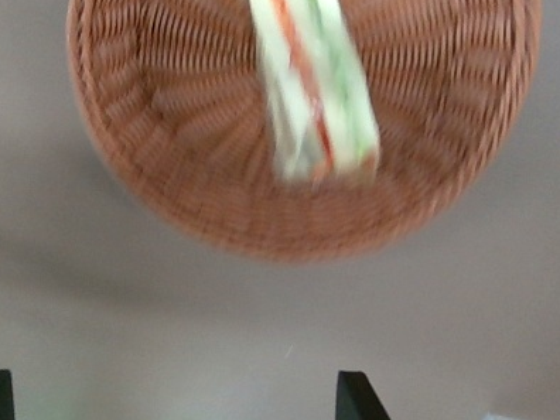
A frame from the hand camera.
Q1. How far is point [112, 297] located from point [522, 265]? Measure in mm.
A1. 362 mm

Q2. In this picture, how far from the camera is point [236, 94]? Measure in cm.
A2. 40.2 cm

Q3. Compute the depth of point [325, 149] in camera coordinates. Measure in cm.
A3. 29.9 cm

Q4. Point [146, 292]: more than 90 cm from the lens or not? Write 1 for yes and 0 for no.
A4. 0

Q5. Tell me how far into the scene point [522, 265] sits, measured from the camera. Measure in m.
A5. 0.479 m

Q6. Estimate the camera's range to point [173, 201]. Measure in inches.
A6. 15.9 in

